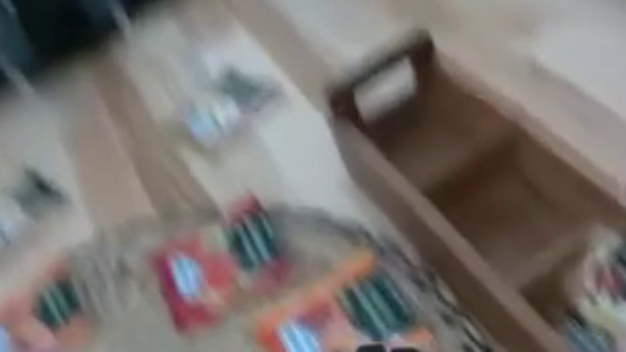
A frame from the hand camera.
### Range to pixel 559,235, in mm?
335 mm

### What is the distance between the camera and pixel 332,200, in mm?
415 mm

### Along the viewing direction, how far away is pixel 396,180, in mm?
346 mm

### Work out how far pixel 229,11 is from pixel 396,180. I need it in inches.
12.7 in

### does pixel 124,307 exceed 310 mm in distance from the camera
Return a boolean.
True

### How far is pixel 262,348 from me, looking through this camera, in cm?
34.6 cm

